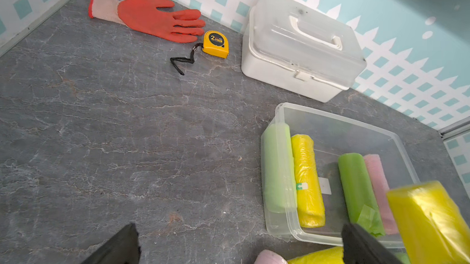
To slide the bright green roll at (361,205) away from the centre of the photo, which side of it should I push, right or left?
left

Sliding the camera sideways to get the bright green roll out of the shot quickest, which way should it move, right or left?
left

If the photo were rotated a quarter turn counterclockwise, would the storage box at (340,135) end up nearer the bottom or top?
top

